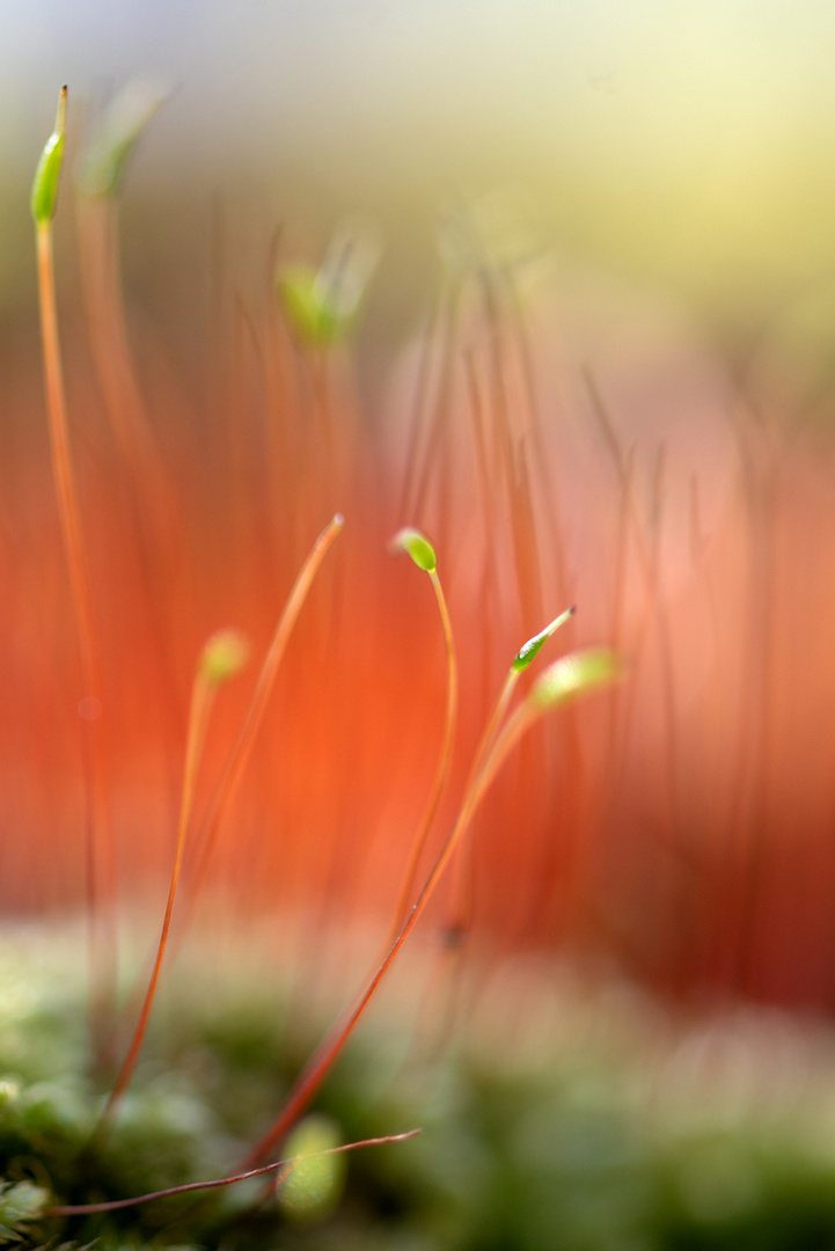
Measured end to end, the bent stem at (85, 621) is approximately 0.020 meters.
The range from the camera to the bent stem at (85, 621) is 0.029 meters.
